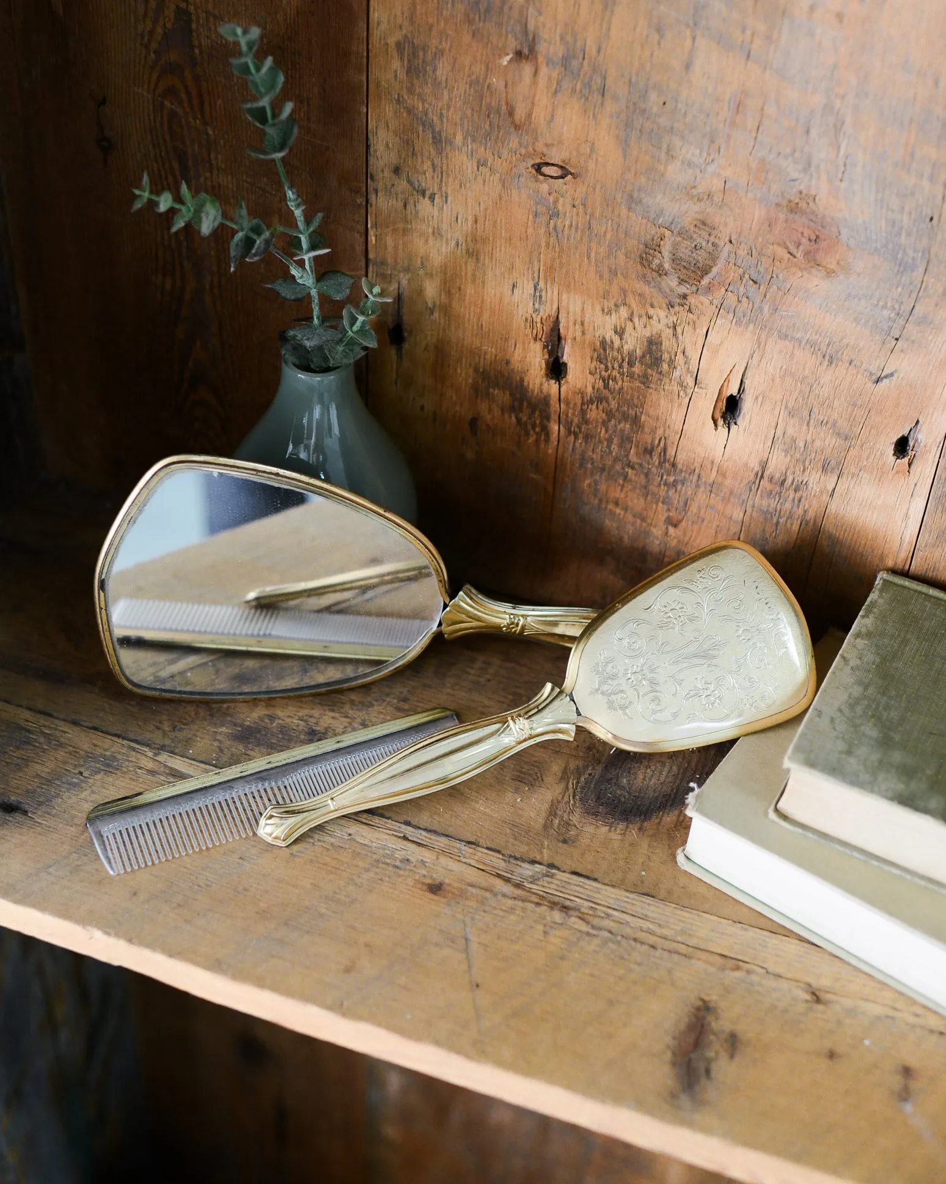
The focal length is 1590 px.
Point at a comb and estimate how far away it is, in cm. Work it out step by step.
Location: (241, 794)
Opposite edges: (96, 847), (454, 715)
Apparent span = sqrt((454 - 96)^2 + (847 - 715)^2) = 382 px
True span ≈ 17.0 cm
Distance from the camera = focal length * true span / apparent span = 1590 * 17.0 / 382 = 70.8 cm
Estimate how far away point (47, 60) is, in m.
0.758
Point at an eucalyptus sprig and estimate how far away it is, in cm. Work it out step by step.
Location: (261, 237)
Opposite edges: (221, 26), (335, 367)
Apparent span = sqrt((335 - 221)^2 + (367 - 26)^2) = 360 px
True span ≈ 15.6 cm
Distance from the camera = focal length * true span / apparent span = 1590 * 15.6 / 360 = 68.9 cm
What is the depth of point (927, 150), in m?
0.644
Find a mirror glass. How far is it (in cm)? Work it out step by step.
Location: (263, 589)
Opposite edges: (104, 579), (442, 600)
Apparent span = sqrt((442 - 104)^2 + (600 - 579)^2) = 339 px
True span ≈ 16.0 cm
Distance from the camera = focal length * true span / apparent span = 1590 * 16.0 / 339 = 75.0 cm
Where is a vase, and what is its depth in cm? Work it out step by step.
Location: (332, 438)
Opposite edges: (273, 400), (415, 495)
Apparent span = sqrt((415 - 273)^2 + (495 - 400)^2) = 171 px
True span ≈ 8.0 cm
Distance from the camera = focal length * true span / apparent span = 1590 * 8.0 / 171 = 74.4 cm
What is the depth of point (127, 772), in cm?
72.7
